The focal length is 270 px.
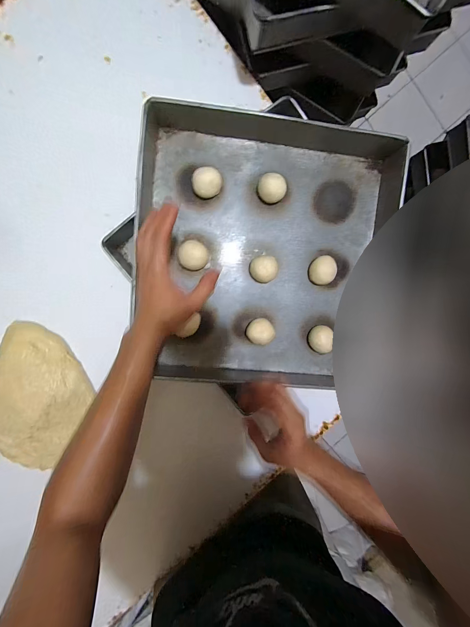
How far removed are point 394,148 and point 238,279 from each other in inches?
13.63

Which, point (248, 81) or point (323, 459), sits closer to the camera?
point (323, 459)

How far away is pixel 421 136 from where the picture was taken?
1.36 meters

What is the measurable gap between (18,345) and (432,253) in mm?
753

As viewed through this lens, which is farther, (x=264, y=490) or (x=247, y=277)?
(x=264, y=490)

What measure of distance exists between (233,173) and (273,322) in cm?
26.7

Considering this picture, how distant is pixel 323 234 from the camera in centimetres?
48.6

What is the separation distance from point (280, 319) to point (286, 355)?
68 millimetres

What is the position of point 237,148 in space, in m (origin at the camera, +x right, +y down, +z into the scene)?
(0.004, -0.280, 0.459)

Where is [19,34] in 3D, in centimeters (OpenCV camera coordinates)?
(-36.9, -47.7, 46.1)

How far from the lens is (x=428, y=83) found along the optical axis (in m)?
1.25

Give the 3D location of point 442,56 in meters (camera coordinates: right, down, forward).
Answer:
(0.918, -1.136, 1.194)

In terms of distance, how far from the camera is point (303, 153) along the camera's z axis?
1.527ft

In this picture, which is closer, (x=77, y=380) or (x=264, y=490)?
(x=77, y=380)

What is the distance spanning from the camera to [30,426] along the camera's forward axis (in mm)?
480

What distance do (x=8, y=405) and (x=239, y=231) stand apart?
0.51 metres

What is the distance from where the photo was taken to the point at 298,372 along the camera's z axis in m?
0.51

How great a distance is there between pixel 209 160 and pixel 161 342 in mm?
316

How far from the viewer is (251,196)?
1.539ft

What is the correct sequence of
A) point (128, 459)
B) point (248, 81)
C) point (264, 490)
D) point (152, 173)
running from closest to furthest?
point (128, 459), point (152, 173), point (248, 81), point (264, 490)

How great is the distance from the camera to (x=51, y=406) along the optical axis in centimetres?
48.7

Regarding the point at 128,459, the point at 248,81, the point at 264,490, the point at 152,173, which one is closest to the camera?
the point at 128,459

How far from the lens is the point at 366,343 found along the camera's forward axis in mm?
510
